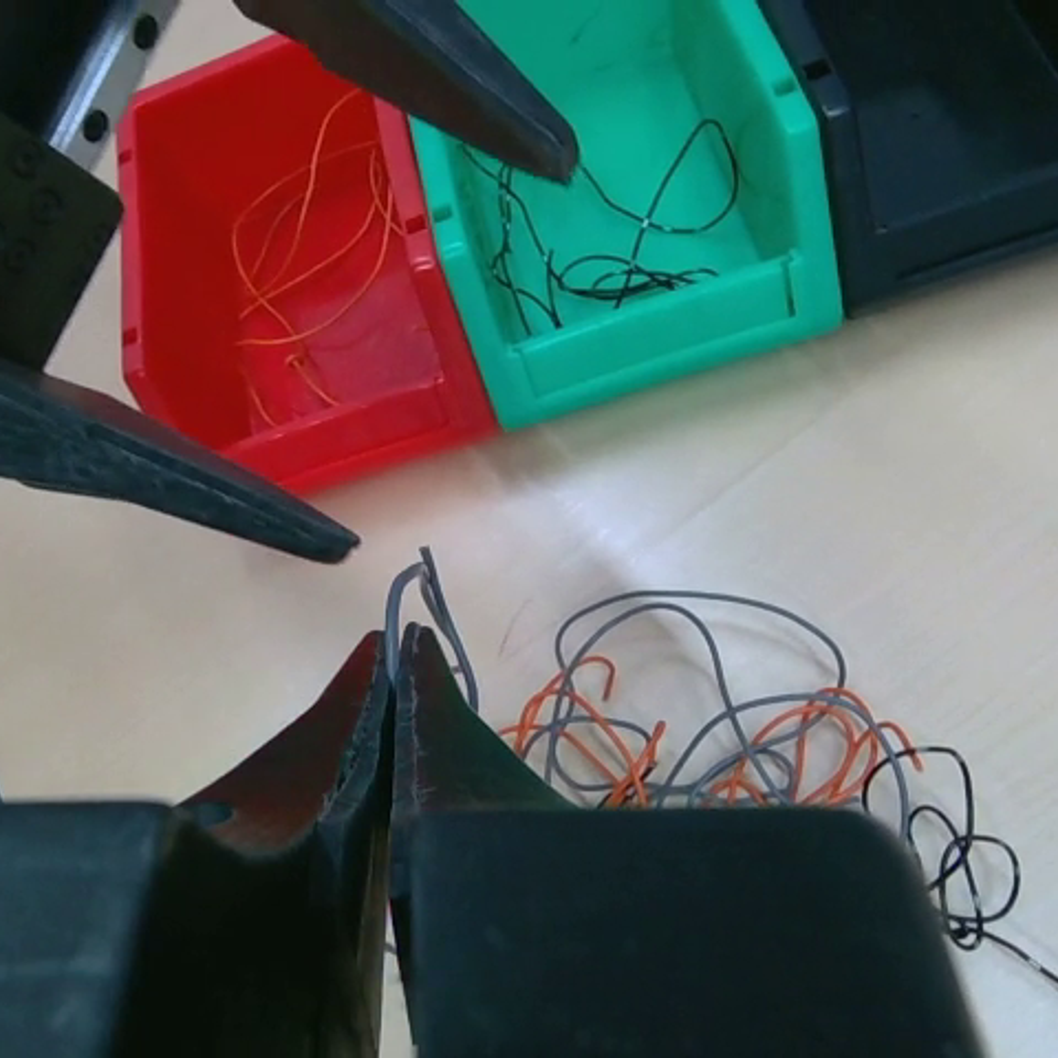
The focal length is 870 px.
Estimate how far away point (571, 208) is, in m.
0.365
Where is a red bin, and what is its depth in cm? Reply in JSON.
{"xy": [303, 391], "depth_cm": 37.4}
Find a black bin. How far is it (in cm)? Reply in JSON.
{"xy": [973, 115], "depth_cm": 32.3}
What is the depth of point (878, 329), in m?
0.310
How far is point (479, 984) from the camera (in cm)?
3.0
